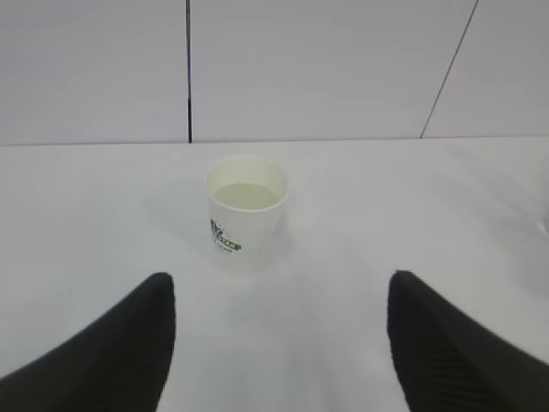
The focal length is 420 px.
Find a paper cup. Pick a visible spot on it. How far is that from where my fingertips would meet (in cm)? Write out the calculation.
Where the fingertips would meet: at (284, 307), depth ~ 12.0 cm
Paper cup: at (246, 186), depth ~ 41.6 cm
Ahead = object depth - fingertip depth = 41.6 - 12.0 = 29.6 cm
Right of the fingertips ~ -3.2 cm
Down from the fingertips ~ -4.0 cm
Total distance = sqrt(ahead**2 + right**2 + down**2) = sqrt(29.6**2 + (-3.2)**2 + (-4.0)**2) = 30.0 cm
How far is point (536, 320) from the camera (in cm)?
42.0
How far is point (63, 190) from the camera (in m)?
0.46
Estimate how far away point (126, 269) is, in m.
0.39
